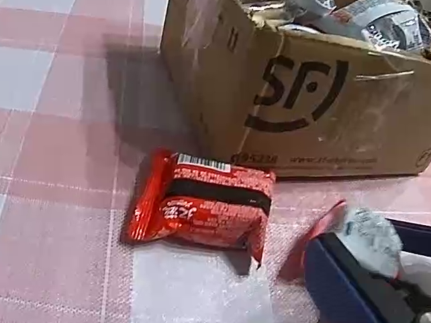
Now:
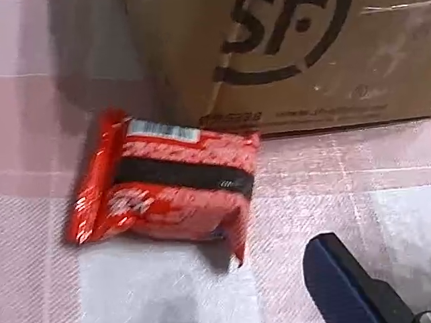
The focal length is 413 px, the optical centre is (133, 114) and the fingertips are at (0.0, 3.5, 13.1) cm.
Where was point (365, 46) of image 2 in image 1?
[358, 107]
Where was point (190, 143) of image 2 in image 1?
[224, 172]
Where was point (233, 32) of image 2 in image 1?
[262, 89]
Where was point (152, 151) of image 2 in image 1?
[196, 175]
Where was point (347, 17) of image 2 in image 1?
[344, 82]
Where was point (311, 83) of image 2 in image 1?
[316, 134]
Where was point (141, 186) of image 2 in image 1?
[187, 199]
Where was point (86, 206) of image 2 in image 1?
[141, 214]
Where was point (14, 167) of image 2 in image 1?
[80, 185]
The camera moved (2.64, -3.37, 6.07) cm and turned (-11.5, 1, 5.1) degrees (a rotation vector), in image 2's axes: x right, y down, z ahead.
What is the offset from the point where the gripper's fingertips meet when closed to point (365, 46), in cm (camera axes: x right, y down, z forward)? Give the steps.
Match in image 1: (358, 107)
Lens distortion: too large to triangulate
Estimated depth ~ 19.1 cm
Right of the camera ~ 12.2 cm
Down from the camera ~ -3.6 cm
From the fingertips = (right, down, depth) - fingertips = (12.2, -3.6, 19.1) - (0.0, 3.5, 13.1) = (12.2, -7.1, 6.0) cm
Is that point where the fingertips would close? no
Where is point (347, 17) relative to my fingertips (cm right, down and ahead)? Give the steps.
Match in image 1: (344, 82)
Lens distortion: too large to triangulate
Estimated depth ~ 17.4 cm
Right of the camera ~ 10.2 cm
Down from the camera ~ -4.7 cm
From the fingertips = (right, down, depth) - fingertips = (10.2, -4.7, 17.4) - (0.0, 3.5, 13.1) = (10.2, -8.2, 4.3) cm
Is that point where the fingertips would close? no
